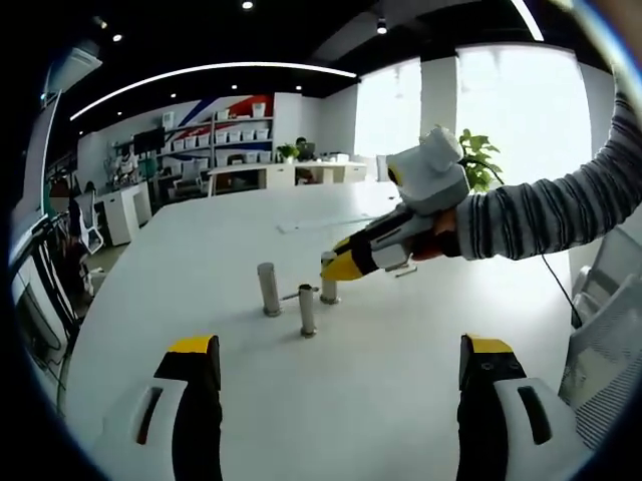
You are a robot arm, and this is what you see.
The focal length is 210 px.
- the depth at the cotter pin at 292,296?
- Roughly 0.275m
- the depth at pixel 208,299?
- Roughly 0.258m
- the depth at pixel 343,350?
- Roughly 0.204m
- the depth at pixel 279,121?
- Roughly 4.644m
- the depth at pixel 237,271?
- Roughly 0.330m
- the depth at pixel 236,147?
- Roughly 4.312m
